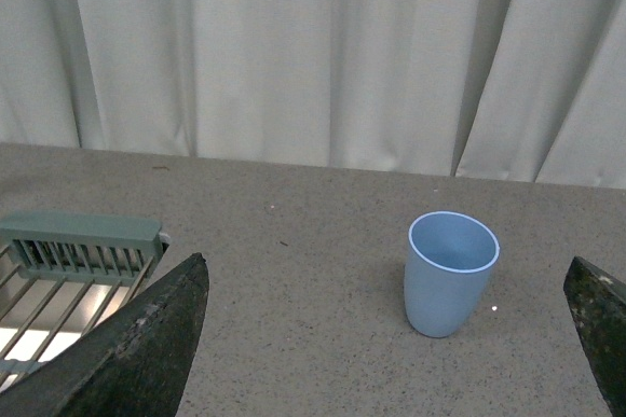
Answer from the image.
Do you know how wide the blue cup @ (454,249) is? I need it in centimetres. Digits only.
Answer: 7.1
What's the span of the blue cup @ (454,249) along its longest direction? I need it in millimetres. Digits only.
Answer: 116
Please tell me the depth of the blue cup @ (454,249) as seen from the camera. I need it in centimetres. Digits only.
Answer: 41.6
